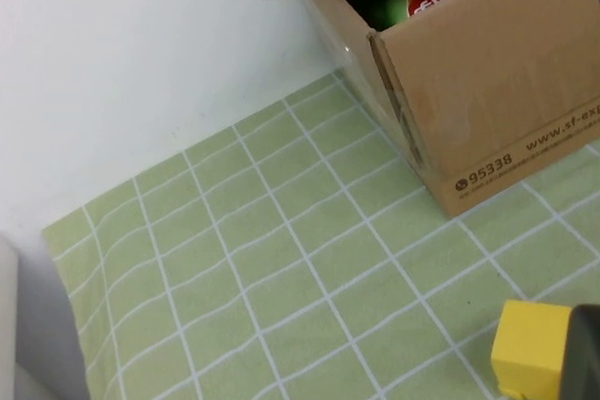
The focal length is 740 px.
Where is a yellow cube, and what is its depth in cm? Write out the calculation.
Pixel: (527, 354)
Edge pixels: (521, 399), (535, 303)
Apparent size = √((535 - 521)² + (399 - 303)²) = 97 px
Actual size ≈ 5.0 cm
Depth = focal length · actual size / apparent size = 740 · 5.0 / 97 = 38.1 cm
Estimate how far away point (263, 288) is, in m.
0.503
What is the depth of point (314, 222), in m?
0.531
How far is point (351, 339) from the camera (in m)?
0.446
